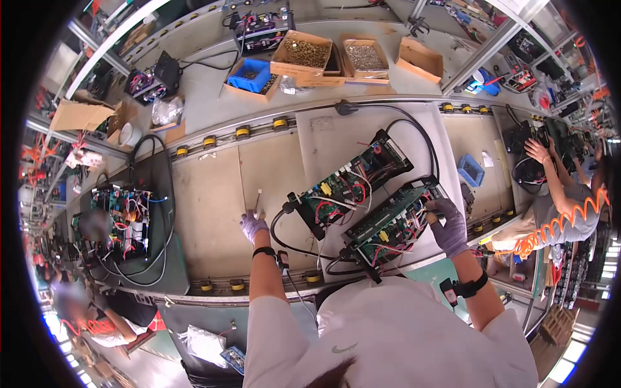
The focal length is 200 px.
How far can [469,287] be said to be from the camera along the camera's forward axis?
0.971 feet

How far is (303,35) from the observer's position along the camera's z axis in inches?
23.24

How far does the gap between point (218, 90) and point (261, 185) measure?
17.20 inches

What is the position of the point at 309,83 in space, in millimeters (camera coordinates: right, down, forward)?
(-44, -383, 614)

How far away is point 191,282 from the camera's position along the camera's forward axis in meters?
0.645

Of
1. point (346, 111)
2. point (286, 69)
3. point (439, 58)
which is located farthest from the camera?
point (439, 58)

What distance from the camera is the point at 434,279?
55.26 inches

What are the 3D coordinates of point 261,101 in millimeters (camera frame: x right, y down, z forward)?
(-227, -347, 663)

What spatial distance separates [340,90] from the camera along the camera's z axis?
0.672 meters

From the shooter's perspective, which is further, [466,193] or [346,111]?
[466,193]

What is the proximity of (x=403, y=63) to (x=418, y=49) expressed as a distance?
0.751 ft

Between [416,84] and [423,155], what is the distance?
1.056ft

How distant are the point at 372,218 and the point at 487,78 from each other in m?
1.029

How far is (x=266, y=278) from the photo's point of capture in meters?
0.412

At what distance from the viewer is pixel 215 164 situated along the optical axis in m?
0.724

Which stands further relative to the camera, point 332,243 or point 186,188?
point 186,188

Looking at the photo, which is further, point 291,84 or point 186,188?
point 186,188

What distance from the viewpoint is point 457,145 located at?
79.2 centimetres

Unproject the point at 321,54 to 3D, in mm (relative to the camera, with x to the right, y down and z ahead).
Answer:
(-2, -525, 615)

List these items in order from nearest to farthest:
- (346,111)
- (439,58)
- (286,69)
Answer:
(286,69)
(346,111)
(439,58)

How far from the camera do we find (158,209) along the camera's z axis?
0.614 meters

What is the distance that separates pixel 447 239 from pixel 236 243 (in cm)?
68.0

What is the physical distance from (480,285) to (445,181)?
1.528ft
